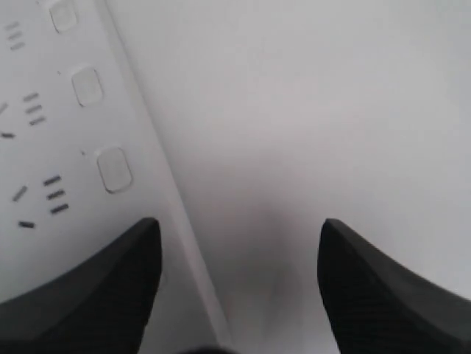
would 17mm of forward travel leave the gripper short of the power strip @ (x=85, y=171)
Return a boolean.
true

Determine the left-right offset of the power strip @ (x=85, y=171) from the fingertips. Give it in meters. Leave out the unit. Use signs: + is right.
-0.062

